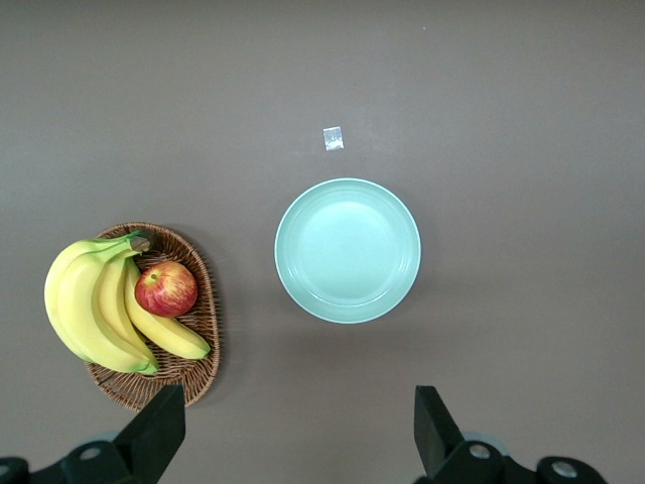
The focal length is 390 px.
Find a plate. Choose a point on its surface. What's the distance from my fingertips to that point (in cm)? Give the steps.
Where the fingertips would meet: at (301, 394), depth ≈ 16.4 cm
Plate: at (348, 249), depth ≈ 54.6 cm
Forward = object depth - fingertip depth = 54.6 - 16.4 = 38.2 cm
Right of the fingertips ≈ 4.2 cm
Down from the fingertips ≈ -5.8 cm
Straight-line distance = sqrt(forward^2 + right^2 + down^2) = sqrt(38.2^2 + 4.2^2 + (-5.8)^2) = 38.9 cm
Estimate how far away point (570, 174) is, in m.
0.520
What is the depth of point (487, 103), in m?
0.518
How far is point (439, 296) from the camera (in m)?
0.549
